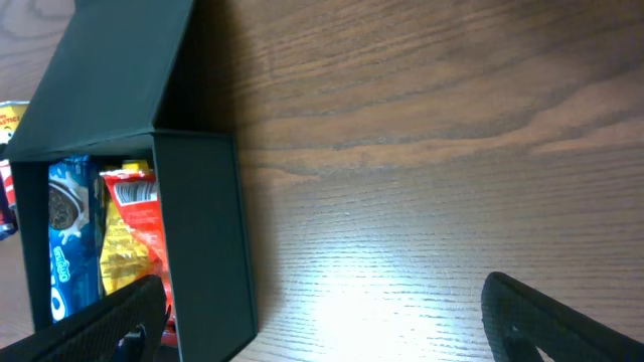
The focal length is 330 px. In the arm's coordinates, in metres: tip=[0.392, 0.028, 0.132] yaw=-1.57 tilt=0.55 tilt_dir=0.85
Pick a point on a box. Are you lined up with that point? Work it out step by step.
Box: pixel (95, 115)
Spot straight below the gripper: (407, 216)
Gap right in the image ~ -0.221 m
Gap up in the image ~ 0.071 m
Image right, in the arm's axes = (cos(yaw), sin(yaw)) = (cos(-1.57), sin(-1.57)) = (0.001, -1.000)
Image up, in the arm's axes = (-sin(yaw), cos(yaw)) = (1.000, 0.001)
Move = gap right * image right + gap up * image up = -0.221 * (0.001, -1.000) + 0.071 * (1.000, 0.001) = (0.071, 0.221) m
New position = tip + move = (0.392, 0.028) + (0.071, 0.221) = (0.463, 0.249) m
Distance to move = sqrt(0.071**2 + 0.221**2) = 0.232 m
Lined up (within 0.02 m)? 0.232 >= 0.02, so no
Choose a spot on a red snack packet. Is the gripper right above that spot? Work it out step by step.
Red snack packet: pixel (131, 182)
Spot straight below the gripper: (407, 216)
Gap right in the image ~ -0.220 m
Gap up in the image ~ 0.017 m
Image right, in the arm's axes = (cos(yaw), sin(yaw)) = (cos(-1.57), sin(-1.57)) = (0.001, -1.000)
Image up, in the arm's axes = (-sin(yaw), cos(yaw)) = (1.000, 0.001)
Move = gap right * image right + gap up * image up = -0.220 * (0.001, -1.000) + 0.017 * (1.000, 0.001) = (0.017, 0.220) m
New position = tip + move = (0.392, 0.028) + (0.017, 0.220) = (0.409, 0.248) m
Distance to move = sqrt(0.017**2 + 0.220**2) = 0.221 m
Lined up (within 0.02 m)? 0.221 >= 0.02, so no
